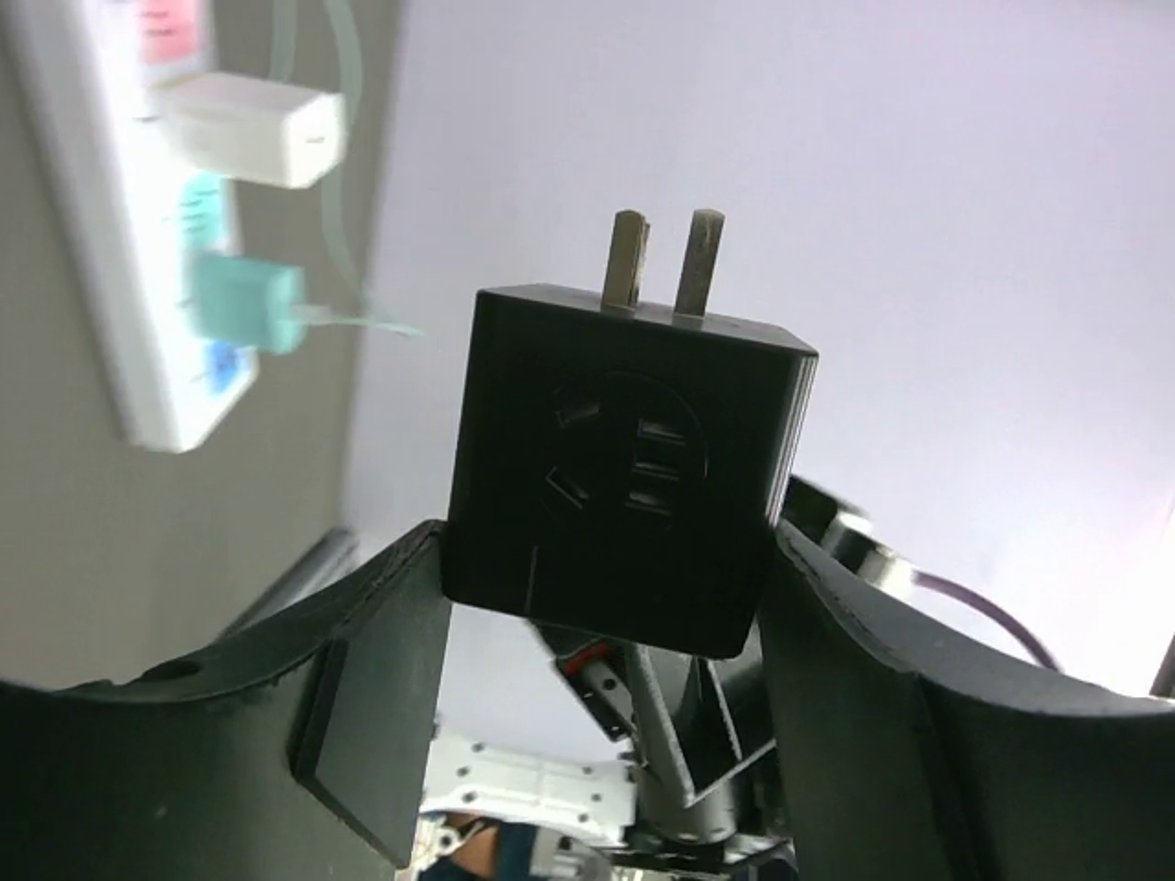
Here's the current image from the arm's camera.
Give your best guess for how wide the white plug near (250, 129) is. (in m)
0.045

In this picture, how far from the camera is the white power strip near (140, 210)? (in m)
0.298

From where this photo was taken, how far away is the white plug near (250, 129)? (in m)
0.295

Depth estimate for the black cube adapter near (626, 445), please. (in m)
0.121

